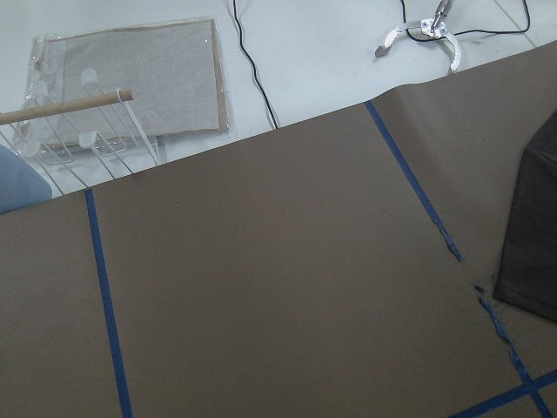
Is the camera closer to the point at 178,309 than to the point at 352,110? Reply YES or NO.
=> YES
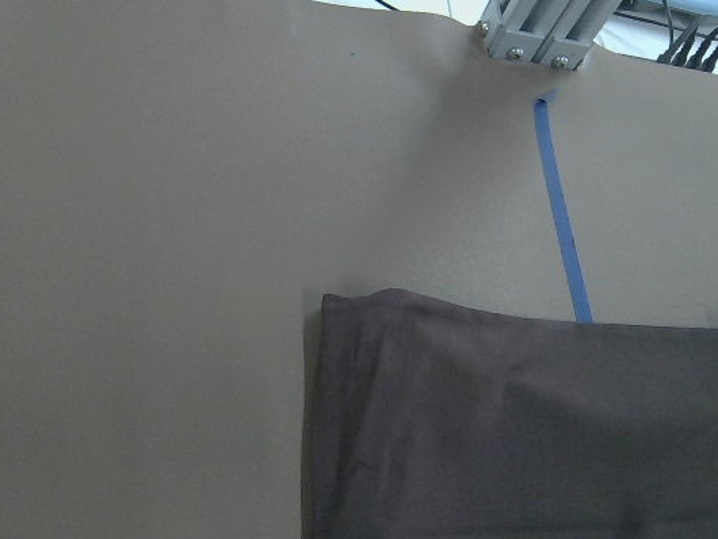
Is the camera closer to the point at 550,184 than to the point at 125,440? Reply YES or NO.
=> NO
